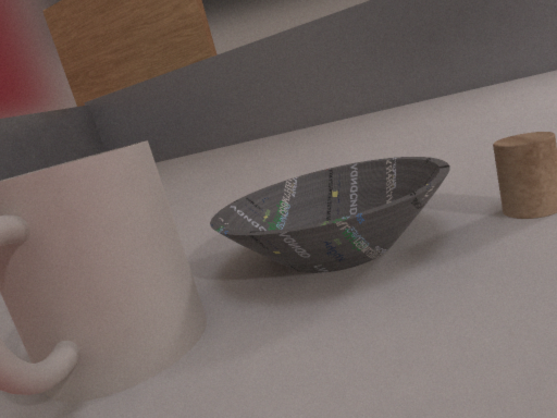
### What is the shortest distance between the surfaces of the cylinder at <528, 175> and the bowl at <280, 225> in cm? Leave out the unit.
2.5

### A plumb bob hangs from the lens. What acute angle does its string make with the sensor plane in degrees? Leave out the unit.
13

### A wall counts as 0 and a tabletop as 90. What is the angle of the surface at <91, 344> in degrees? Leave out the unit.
0

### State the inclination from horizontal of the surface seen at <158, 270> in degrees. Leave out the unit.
90

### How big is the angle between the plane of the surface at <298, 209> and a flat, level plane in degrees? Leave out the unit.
45

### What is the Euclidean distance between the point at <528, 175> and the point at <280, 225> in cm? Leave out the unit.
14.4

